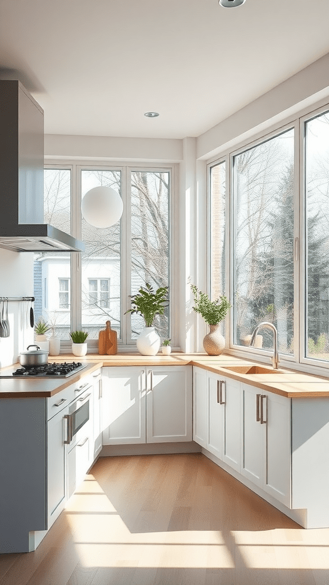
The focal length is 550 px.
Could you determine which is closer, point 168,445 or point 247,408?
point 247,408

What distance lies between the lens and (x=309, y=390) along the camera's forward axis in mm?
3086

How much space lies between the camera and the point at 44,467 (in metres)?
2.95

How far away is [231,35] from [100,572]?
2.93m

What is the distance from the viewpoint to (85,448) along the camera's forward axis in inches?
154

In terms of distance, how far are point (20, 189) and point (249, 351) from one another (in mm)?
2273

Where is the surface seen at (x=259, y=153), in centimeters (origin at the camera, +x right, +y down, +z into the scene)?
(78, -113, 449)

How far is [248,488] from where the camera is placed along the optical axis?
3863 mm

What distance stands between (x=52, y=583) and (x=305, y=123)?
322 cm

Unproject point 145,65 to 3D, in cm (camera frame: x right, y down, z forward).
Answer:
(-12, -147, 354)

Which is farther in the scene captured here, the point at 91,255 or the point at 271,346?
the point at 91,255

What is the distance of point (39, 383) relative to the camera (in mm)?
3258

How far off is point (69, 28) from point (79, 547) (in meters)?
2.83

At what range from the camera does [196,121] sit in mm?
4762

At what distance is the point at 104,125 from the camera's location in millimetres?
4863

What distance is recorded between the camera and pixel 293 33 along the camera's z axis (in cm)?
309

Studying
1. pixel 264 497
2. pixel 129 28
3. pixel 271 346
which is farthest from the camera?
pixel 271 346

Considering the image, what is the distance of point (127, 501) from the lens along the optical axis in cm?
362

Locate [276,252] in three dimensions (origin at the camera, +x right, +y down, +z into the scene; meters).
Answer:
(0.86, -0.31, 4.20)

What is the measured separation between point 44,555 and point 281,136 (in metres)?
3.23

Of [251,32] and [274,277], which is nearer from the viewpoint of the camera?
[251,32]

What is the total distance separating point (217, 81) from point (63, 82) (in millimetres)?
1074

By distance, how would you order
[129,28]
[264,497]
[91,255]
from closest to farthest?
[129,28] < [264,497] < [91,255]
